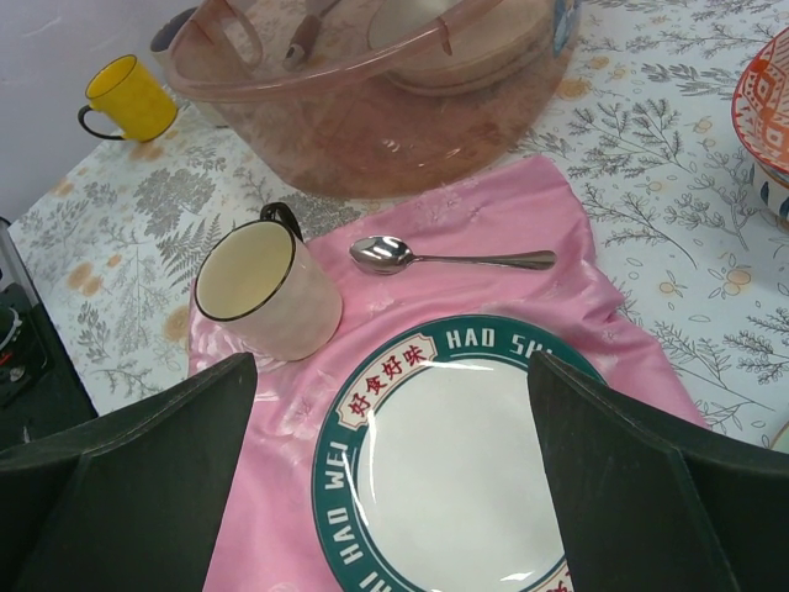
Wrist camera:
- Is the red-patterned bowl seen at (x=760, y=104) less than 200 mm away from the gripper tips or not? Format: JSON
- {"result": false}
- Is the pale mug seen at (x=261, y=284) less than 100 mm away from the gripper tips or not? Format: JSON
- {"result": false}
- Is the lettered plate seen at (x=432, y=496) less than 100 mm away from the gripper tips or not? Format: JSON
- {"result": false}
